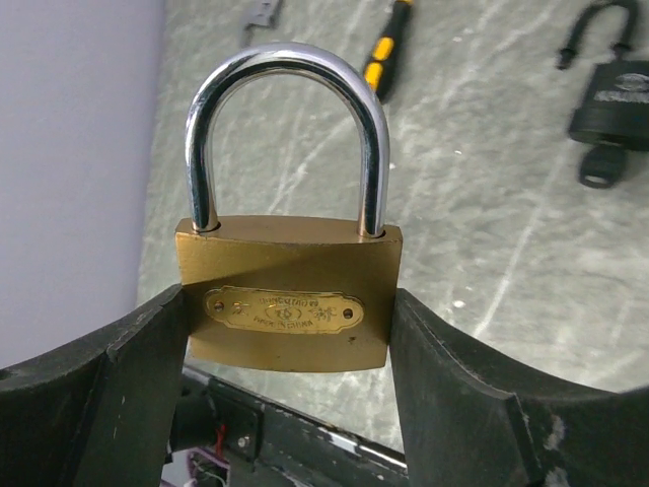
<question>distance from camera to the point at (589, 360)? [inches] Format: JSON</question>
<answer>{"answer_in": 11.6}</answer>
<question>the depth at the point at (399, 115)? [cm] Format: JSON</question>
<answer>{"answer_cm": 41.8}</answer>
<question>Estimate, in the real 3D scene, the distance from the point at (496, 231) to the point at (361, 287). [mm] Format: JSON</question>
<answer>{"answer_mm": 248}</answer>
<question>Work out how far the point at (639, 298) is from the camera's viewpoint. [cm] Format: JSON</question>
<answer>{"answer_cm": 28.1}</answer>
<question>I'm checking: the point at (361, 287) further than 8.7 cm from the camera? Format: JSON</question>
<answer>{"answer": true}</answer>
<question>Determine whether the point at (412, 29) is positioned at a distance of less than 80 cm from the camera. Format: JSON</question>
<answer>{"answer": true}</answer>
